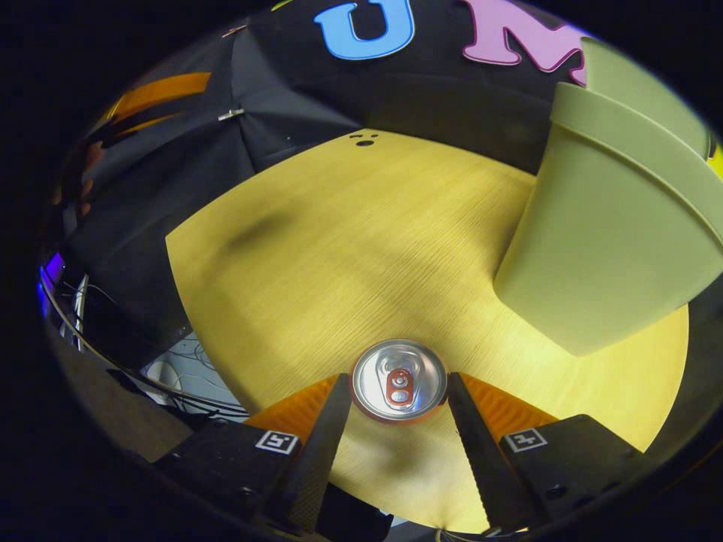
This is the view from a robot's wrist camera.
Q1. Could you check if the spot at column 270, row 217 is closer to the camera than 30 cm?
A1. no

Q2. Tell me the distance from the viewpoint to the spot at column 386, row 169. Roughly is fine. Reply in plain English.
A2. In this image, the depth of the spot at column 386, row 169 is roughly 49 cm.

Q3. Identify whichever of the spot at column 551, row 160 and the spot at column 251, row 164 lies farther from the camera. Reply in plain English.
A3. Of the spot at column 551, row 160 and the spot at column 251, row 164, the one sitting further away is the spot at column 251, row 164.

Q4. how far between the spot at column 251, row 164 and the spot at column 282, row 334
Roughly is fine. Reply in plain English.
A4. Straight-line distance, the spot at column 251, row 164 to the spot at column 282, row 334: 83 cm.

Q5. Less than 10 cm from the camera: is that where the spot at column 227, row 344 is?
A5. no

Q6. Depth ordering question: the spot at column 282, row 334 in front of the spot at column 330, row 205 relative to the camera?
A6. yes

